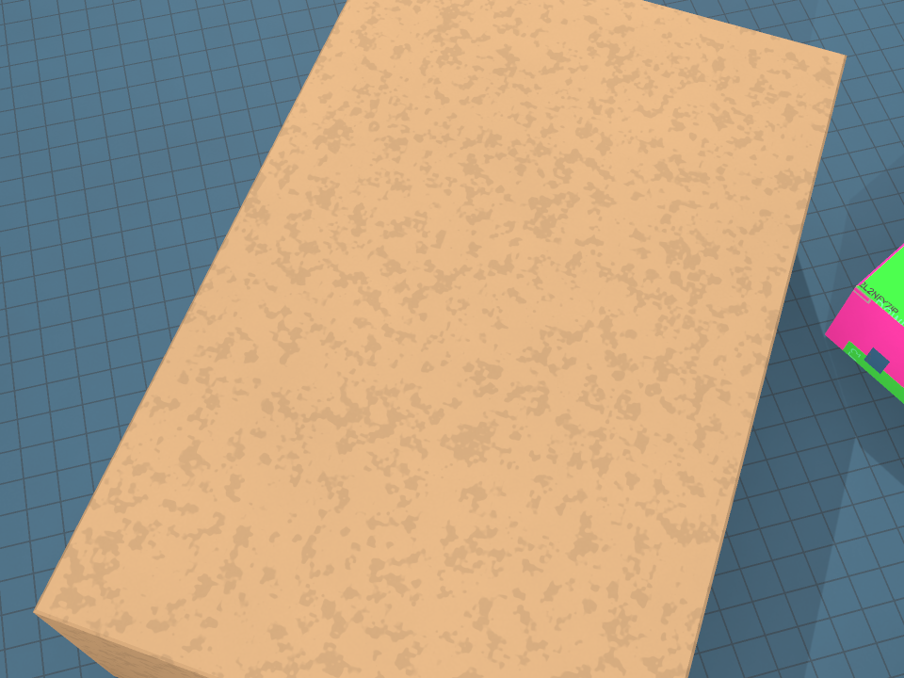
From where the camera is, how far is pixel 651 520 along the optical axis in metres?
0.306

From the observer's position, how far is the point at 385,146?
14.10 inches

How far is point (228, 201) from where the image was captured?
0.448 meters

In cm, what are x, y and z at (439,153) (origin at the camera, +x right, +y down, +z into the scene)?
(-0.4, -5.6, 35.7)

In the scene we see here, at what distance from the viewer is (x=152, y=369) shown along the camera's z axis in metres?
0.416

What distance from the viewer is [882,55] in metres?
0.484

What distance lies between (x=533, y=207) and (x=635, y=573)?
0.368 ft

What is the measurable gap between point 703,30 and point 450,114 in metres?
0.088

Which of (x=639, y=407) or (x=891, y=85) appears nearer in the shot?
(x=639, y=407)

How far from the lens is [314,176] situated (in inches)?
13.90

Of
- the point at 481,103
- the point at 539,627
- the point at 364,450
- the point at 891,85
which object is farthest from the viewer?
the point at 891,85

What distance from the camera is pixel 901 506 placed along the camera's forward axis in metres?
0.397

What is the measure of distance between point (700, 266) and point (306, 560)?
13.9 centimetres

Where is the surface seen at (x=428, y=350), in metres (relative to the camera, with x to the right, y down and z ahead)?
(-0.006, 0.003, 0.327)

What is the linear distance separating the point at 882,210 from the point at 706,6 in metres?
0.116

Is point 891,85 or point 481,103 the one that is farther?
point 891,85

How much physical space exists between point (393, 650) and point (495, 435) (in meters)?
0.063

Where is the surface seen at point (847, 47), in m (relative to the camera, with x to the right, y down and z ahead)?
(0.163, -0.120, 0.485)

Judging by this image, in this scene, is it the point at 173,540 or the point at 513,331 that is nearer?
the point at 173,540

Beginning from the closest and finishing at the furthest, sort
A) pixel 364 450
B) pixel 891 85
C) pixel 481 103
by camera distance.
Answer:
pixel 364 450
pixel 481 103
pixel 891 85

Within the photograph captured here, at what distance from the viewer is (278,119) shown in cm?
46.6

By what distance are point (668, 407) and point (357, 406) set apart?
0.084m

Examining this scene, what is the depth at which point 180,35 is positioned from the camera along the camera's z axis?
484 mm
